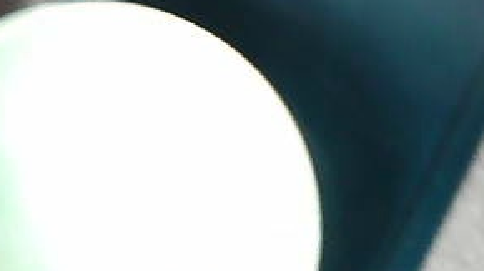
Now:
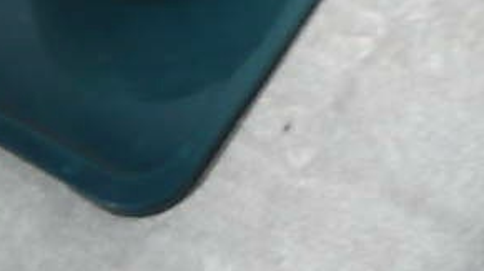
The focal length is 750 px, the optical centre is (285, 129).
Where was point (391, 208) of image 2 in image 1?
out of view
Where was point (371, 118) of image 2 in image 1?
out of view
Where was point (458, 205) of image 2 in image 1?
out of view
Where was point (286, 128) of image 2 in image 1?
out of view
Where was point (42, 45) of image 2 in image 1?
out of view
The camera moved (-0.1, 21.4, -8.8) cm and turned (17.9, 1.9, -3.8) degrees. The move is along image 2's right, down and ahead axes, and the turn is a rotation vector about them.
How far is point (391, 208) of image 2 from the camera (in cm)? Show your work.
In image 1: out of view, so can't triangulate
Estimated depth ≈ 27.1 cm
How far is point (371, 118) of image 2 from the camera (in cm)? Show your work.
In image 1: out of view, so can't triangulate
Estimated depth ≈ 28.7 cm
